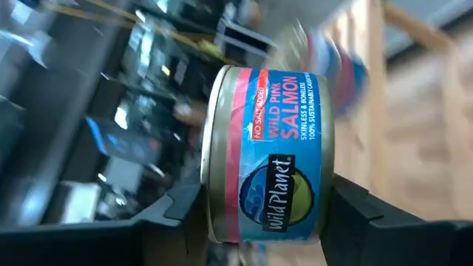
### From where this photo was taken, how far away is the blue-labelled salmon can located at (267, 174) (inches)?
about 3.0 inches

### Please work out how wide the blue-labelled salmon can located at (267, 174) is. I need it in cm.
about 4.4 centimeters

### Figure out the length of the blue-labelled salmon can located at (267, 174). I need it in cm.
about 6.4 centimeters

